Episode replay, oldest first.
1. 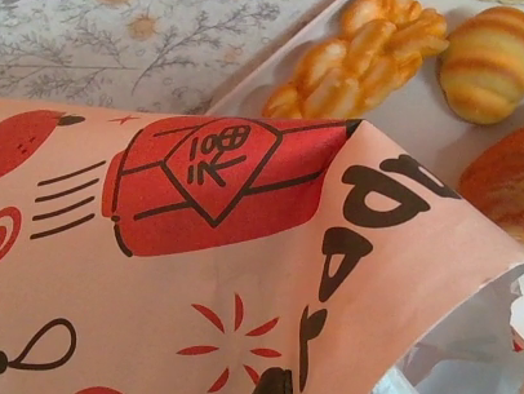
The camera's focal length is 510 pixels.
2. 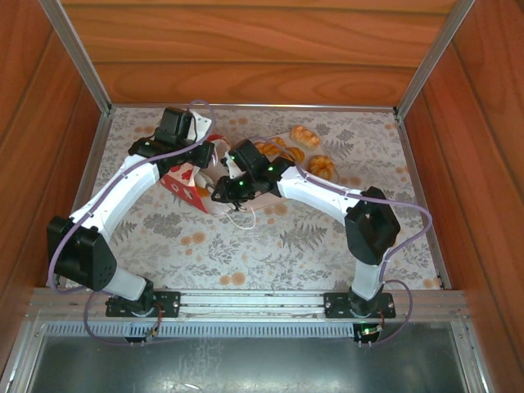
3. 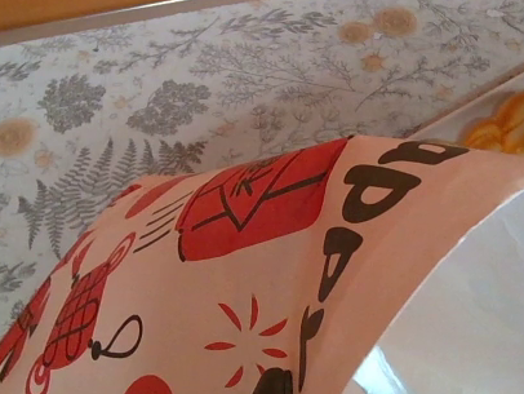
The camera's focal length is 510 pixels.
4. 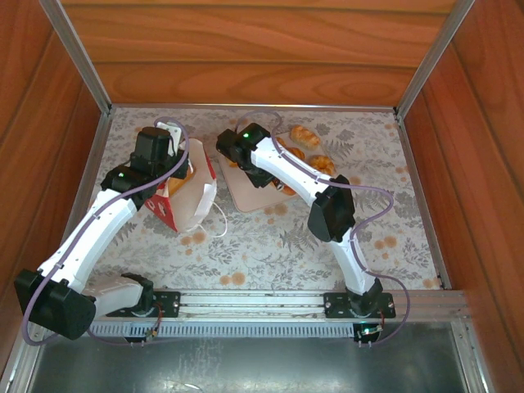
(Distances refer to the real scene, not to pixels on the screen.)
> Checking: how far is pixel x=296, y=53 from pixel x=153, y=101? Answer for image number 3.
Approx. 135 millimeters.
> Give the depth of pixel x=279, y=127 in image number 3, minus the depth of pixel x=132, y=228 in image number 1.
262 millimeters.
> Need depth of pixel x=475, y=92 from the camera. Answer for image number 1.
Approx. 339 millimeters.
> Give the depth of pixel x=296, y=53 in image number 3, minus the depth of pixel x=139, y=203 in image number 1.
298 millimeters.
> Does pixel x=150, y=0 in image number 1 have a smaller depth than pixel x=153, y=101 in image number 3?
Yes.
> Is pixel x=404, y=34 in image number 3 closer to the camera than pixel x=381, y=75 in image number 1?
No.
